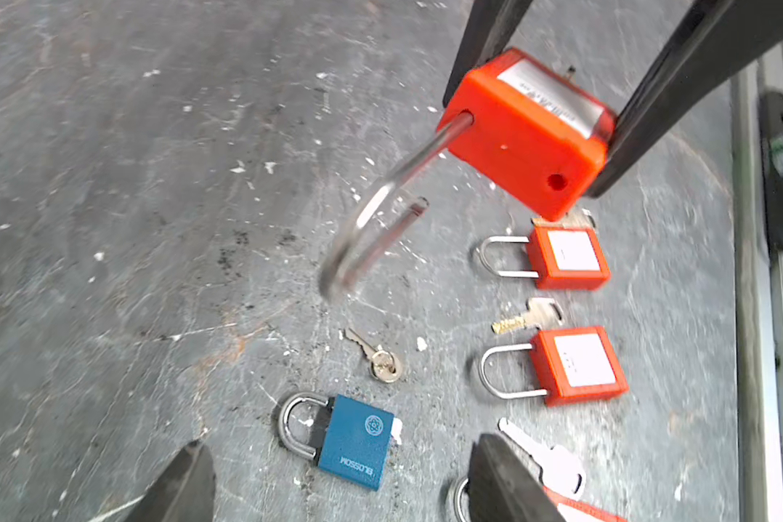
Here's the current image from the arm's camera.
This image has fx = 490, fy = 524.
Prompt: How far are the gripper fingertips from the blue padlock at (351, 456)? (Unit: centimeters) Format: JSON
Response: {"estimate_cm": 18.4}

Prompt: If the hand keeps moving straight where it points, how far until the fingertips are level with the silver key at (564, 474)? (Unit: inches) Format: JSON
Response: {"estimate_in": 4.7}

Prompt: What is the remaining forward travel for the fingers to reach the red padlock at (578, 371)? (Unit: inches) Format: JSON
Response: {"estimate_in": 6.1}

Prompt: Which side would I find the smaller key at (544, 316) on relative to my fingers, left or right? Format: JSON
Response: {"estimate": "right"}

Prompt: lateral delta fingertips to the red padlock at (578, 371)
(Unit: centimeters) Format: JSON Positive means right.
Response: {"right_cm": 14.4}

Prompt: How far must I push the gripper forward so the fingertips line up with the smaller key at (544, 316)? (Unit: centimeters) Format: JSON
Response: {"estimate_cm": 20.0}

